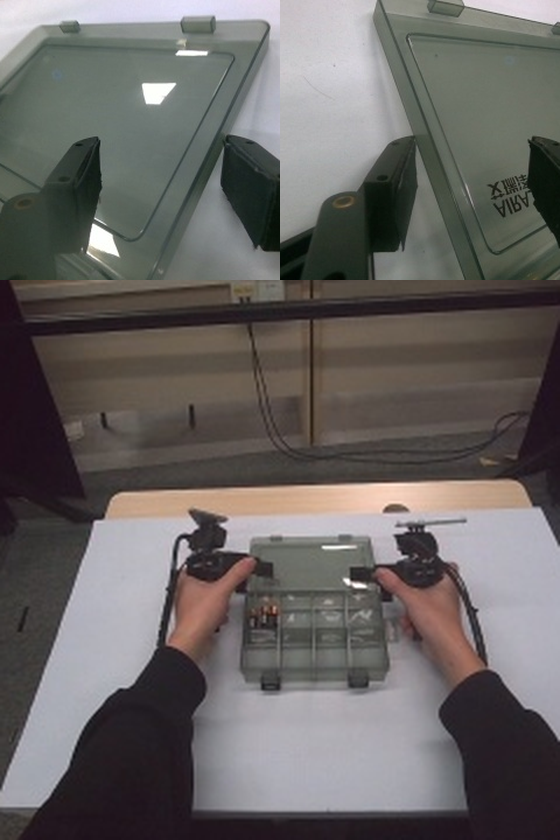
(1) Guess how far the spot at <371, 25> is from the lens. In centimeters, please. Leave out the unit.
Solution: 12
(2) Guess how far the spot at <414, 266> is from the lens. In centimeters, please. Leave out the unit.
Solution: 10
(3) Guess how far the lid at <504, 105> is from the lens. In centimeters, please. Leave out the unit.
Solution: 14
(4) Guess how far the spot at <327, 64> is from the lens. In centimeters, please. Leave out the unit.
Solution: 11
